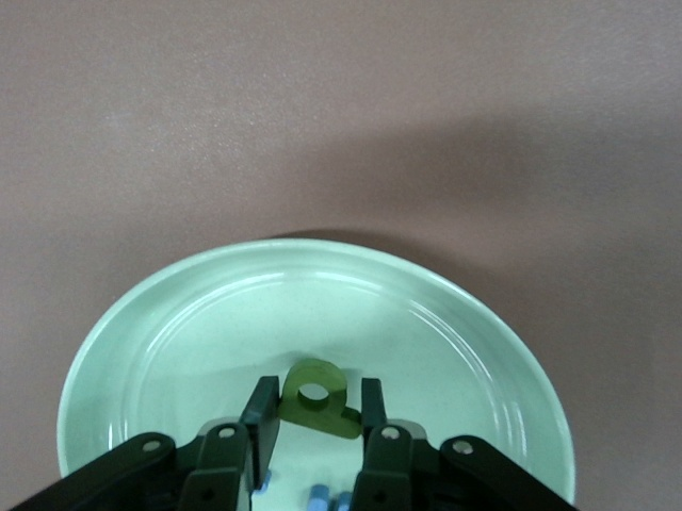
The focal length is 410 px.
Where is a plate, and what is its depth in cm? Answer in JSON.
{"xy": [174, 359], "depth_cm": 17.4}
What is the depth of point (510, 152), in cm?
14.7
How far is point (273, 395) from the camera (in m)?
0.148
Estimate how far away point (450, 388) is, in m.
0.167
